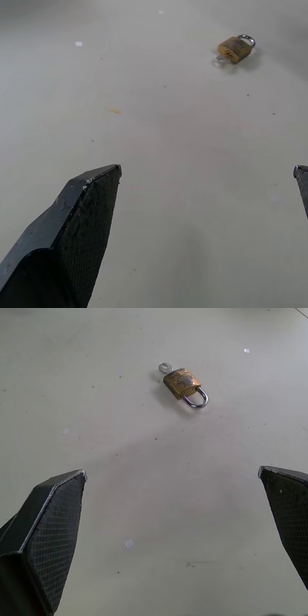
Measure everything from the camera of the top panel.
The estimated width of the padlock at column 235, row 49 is 0.024 metres.
